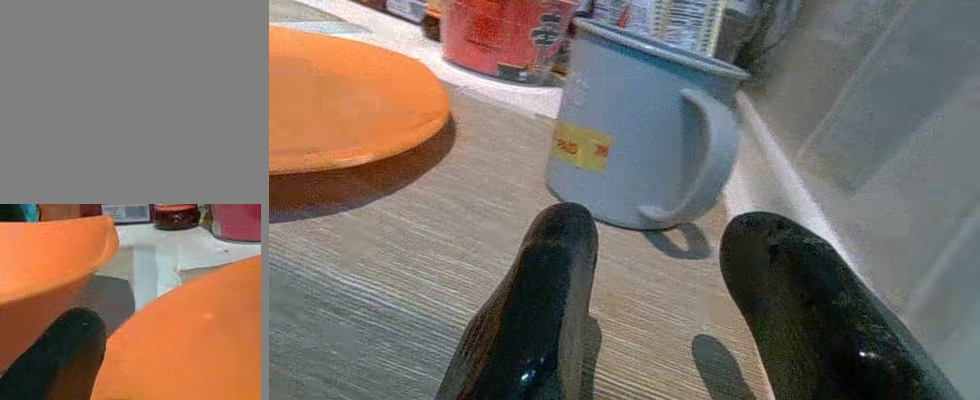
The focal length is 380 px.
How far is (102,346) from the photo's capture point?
0.348 ft

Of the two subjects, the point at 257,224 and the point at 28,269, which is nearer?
the point at 28,269

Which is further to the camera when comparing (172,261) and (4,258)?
(172,261)

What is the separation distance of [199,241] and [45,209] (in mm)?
238

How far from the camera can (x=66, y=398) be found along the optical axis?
3.16 inches

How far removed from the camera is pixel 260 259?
0.922ft

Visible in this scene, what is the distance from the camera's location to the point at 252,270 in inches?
10.60

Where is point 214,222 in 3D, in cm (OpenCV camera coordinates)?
(9.4, -8.8, 41.5)

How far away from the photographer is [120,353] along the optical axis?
18.5 centimetres

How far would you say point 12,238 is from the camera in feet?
0.974

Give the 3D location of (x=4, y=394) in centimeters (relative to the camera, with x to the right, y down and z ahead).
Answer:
(-2.2, 1.6, 7.0)

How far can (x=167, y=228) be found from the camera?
0.482m

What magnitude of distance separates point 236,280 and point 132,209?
292 mm

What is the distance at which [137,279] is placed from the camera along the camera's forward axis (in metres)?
0.323

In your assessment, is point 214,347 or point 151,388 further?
point 214,347

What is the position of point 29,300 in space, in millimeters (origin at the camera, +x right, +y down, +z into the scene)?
(-39, 0, 157)

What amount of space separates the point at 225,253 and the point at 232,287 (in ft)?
0.418

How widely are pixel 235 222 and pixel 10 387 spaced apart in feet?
1.164

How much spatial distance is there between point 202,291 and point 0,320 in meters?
0.136

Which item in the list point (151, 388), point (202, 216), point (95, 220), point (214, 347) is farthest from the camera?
point (202, 216)

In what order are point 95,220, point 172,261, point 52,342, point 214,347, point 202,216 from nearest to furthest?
point 52,342, point 214,347, point 95,220, point 172,261, point 202,216

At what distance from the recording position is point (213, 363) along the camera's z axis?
0.599 ft

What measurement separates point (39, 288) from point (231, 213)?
281mm
